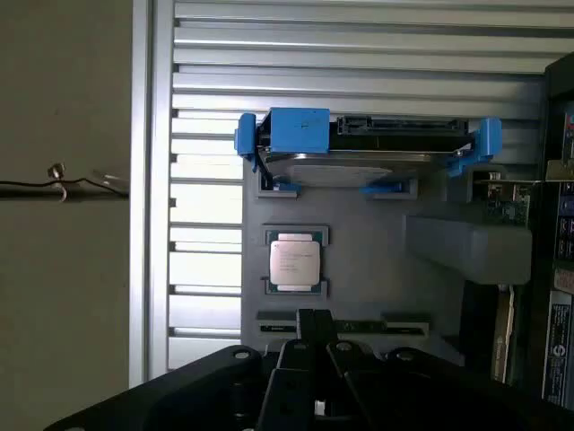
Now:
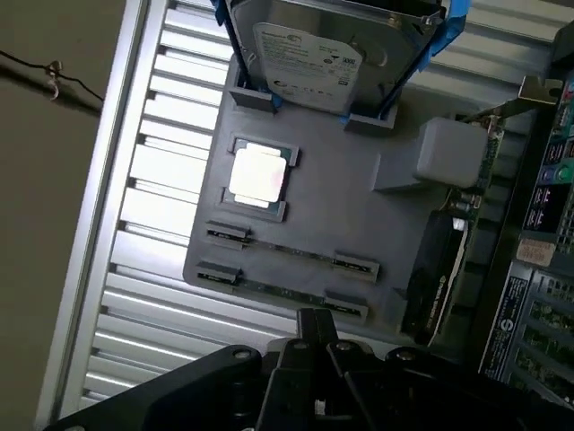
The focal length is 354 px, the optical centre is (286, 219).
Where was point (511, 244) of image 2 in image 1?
[547, 277]
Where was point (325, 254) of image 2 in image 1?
[373, 320]
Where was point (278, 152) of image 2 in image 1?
[310, 236]
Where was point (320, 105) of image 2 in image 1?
[341, 186]
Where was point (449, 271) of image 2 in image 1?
[504, 330]
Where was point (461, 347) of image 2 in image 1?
[519, 377]
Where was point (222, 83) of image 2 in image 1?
[240, 177]
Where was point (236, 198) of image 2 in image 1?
[279, 288]
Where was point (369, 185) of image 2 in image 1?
[400, 245]
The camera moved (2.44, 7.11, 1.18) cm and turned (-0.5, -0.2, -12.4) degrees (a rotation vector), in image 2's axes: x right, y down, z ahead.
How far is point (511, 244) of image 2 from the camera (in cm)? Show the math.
In image 1: (547, 277)
Lens distortion: small
With the camera's turn undone = (547, 277) rotated by (0.5, 0.2, 12.4) degrees = (530, 329)
Shift in y = 329 - 244 = 85 px
Pixels from centre = 329 - 219 = 110 px
Depth = (focal length * move down - pixels from centre * move ahead) / shift = (354 * 7.11 - 110 * 1.18) / 85 = (2516.94 - 129.8) / 85 = 2387.14 / 85 = 28.1 cm
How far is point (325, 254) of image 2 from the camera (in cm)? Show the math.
In image 1: (373, 320)
Lens distortion: small
With the camera's turn undone = (373, 320) rotated by (0.5, 0.2, 12.4) degrees = (351, 333)
Shift in y = 333 - 254 = 79 px
Pixels from centre = 333 - 219 = 114 px
Depth = (focal length * move down - pixels from centre * move ahead) / shift = (354 * 7.11 - 114 * 1.18) / 79 = (2516.94 - 134.52) / 79 = 2382.42 / 79 = 30.2 cm
